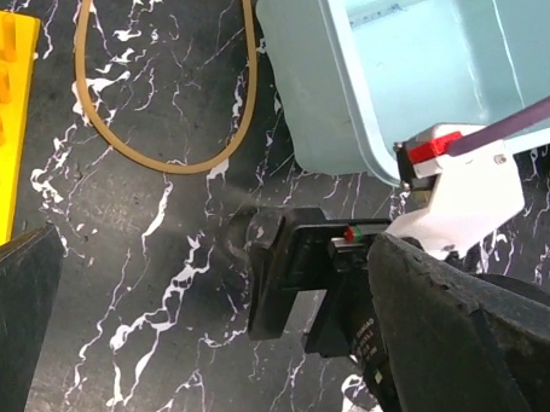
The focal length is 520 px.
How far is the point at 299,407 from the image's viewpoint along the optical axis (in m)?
0.469

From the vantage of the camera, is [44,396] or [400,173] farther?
[44,396]

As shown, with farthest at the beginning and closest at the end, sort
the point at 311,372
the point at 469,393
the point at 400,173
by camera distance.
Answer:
the point at 311,372
the point at 400,173
the point at 469,393

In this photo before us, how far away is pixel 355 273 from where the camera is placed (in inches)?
10.89

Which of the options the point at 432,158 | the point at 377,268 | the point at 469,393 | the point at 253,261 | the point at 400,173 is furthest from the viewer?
the point at 253,261

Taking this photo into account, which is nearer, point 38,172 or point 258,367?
point 38,172

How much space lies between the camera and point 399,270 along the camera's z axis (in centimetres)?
12.9

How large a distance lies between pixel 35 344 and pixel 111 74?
32.9cm

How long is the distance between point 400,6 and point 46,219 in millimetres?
404

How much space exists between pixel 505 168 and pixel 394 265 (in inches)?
5.67

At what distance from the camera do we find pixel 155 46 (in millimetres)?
432

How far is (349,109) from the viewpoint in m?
0.344

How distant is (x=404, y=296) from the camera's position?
0.126m

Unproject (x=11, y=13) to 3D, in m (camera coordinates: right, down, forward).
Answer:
(-0.200, -0.146, 0.371)

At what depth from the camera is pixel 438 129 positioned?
247 millimetres

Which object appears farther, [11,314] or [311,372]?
[311,372]

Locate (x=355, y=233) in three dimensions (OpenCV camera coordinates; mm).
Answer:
(41, 14, 275)

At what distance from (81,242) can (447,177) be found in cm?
27.9

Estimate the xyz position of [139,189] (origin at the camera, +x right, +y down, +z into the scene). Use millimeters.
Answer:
(-111, -14, 419)

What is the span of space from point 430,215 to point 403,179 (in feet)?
0.082

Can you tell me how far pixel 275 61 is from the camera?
0.458 m

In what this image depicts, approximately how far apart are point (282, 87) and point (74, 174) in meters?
0.192

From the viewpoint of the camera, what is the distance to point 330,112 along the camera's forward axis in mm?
389
